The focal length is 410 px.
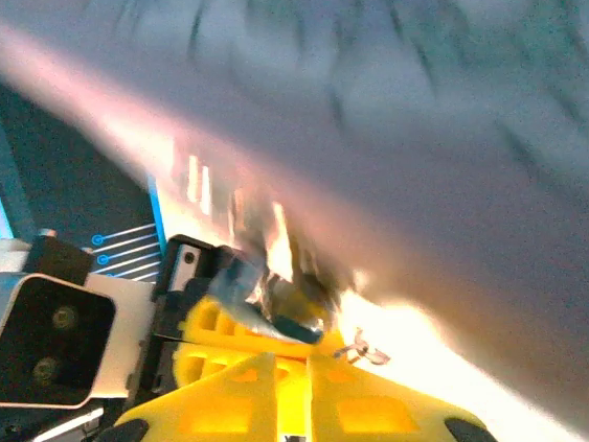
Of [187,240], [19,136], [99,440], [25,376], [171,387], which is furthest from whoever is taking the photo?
[19,136]

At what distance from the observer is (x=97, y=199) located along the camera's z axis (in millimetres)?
647

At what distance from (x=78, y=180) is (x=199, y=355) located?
1.863ft

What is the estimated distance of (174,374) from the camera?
0.164 metres

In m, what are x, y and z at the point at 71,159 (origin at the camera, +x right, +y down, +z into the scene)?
(-0.336, -0.093, 0.609)

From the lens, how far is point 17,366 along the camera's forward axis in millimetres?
135

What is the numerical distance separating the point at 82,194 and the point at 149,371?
543mm

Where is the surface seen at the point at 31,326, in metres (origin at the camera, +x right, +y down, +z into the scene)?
(-0.091, 0.037, 0.139)

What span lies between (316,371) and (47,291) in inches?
4.47

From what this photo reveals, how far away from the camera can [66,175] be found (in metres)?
0.609

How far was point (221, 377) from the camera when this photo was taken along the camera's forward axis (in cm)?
7.7

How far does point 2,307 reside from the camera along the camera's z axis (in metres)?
0.134

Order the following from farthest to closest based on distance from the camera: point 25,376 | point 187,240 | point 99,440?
point 187,240
point 25,376
point 99,440

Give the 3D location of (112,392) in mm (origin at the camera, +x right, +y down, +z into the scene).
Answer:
(-78, 73, 172)

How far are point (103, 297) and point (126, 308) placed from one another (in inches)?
0.62

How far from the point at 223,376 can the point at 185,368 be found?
0.083 metres

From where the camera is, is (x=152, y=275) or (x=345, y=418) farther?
(x=152, y=275)

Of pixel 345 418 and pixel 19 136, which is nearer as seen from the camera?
pixel 345 418

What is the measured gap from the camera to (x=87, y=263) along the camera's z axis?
0.163m

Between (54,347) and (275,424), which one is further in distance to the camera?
(54,347)

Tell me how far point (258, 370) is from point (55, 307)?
0.342 feet

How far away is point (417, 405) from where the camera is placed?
2.61 inches

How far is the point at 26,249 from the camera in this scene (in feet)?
0.510
